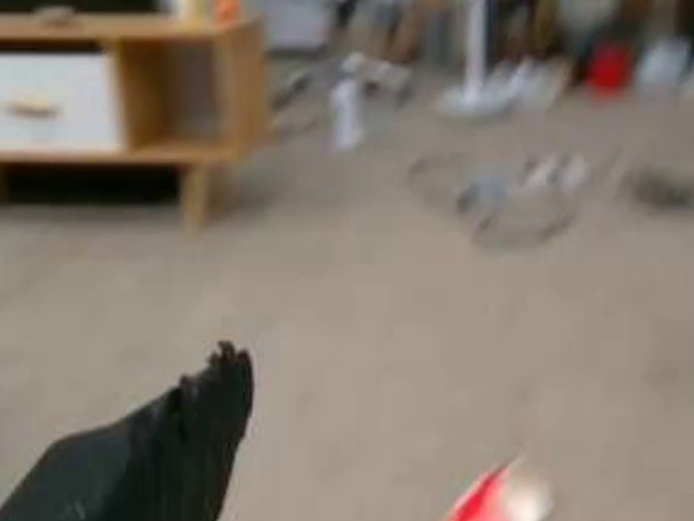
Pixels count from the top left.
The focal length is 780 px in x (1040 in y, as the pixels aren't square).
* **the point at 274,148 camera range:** 2.91 m.
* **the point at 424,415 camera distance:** 1.29 m.
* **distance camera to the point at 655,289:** 1.64 m.
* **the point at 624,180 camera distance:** 2.36 m.
